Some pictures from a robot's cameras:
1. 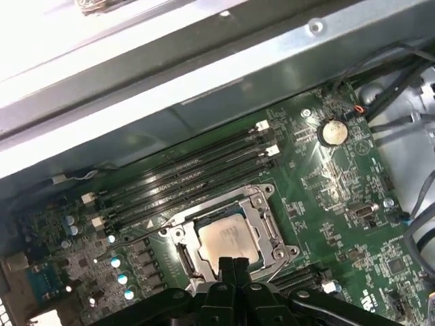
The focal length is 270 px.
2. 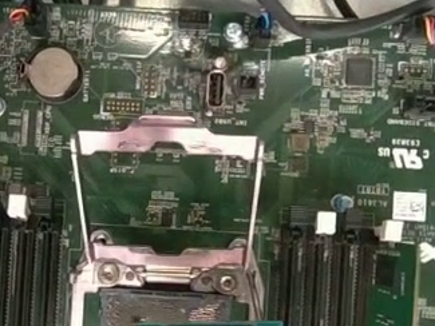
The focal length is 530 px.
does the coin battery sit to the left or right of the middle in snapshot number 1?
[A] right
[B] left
A
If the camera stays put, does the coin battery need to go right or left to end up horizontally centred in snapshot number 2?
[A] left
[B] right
B
